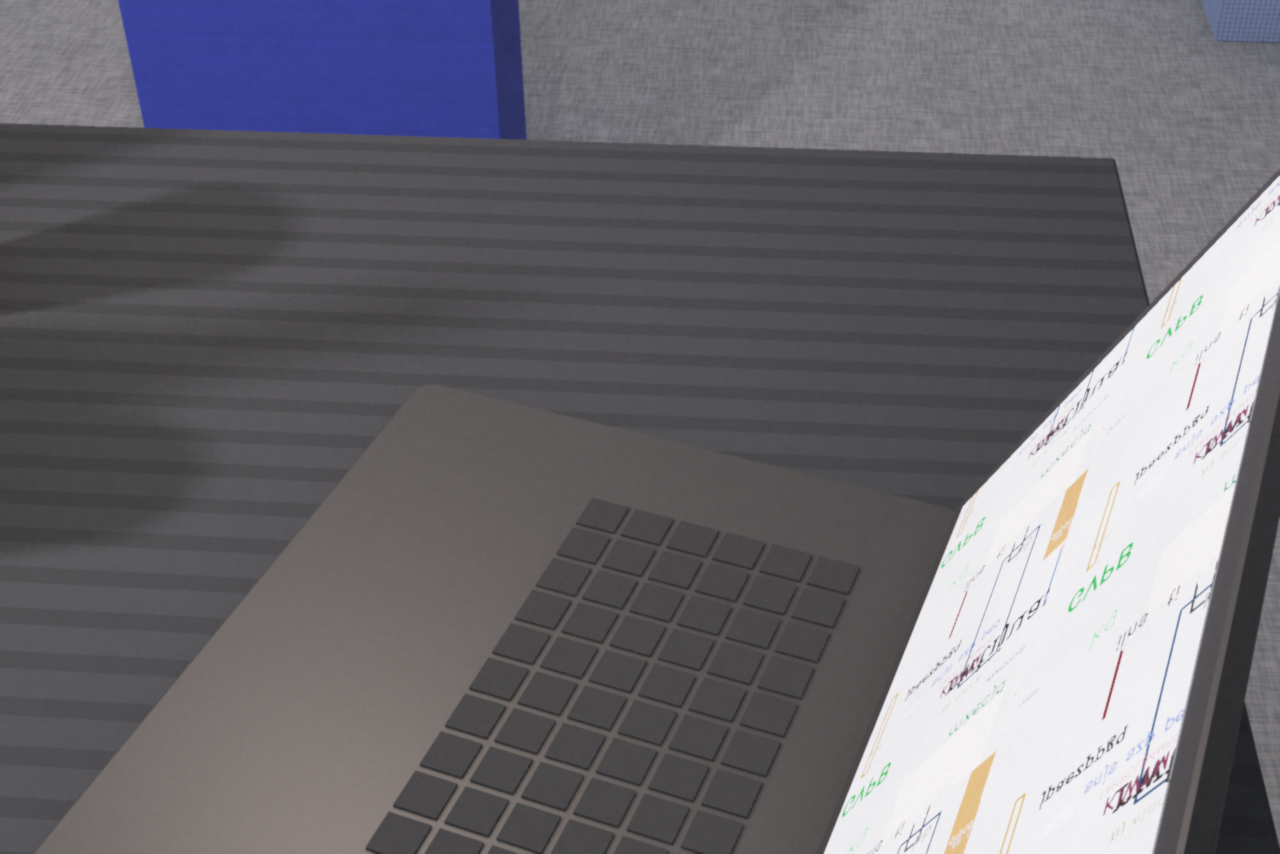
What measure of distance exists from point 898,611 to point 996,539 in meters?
0.06

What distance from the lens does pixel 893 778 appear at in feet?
1.81

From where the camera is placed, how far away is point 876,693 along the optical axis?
63.8 centimetres

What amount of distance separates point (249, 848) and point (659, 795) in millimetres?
135

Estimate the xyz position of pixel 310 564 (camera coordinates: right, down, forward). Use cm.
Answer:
(-12.7, 5.3, 69.5)

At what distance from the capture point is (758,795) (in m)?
0.60

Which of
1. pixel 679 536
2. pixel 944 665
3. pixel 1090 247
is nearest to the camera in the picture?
pixel 944 665

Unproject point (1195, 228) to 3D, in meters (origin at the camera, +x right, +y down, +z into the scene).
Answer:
(0.777, -0.278, 2.529)

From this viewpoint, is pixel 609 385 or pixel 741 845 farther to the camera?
pixel 609 385

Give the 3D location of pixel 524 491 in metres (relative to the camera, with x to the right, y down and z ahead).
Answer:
(-0.046, 0.026, 0.727)

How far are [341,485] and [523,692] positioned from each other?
0.14 m

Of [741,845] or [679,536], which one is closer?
[741,845]

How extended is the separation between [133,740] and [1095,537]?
333mm

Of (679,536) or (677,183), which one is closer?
(679,536)

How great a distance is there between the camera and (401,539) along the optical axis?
0.70m

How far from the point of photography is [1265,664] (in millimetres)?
1869

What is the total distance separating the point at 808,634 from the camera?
66.0 centimetres

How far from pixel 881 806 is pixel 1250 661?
0.602ft

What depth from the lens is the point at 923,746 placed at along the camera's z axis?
544mm

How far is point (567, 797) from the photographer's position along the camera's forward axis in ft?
1.97

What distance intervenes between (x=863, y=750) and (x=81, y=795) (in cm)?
26.4

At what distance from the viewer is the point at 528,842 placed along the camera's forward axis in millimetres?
587

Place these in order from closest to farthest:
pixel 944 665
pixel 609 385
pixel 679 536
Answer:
pixel 944 665
pixel 679 536
pixel 609 385
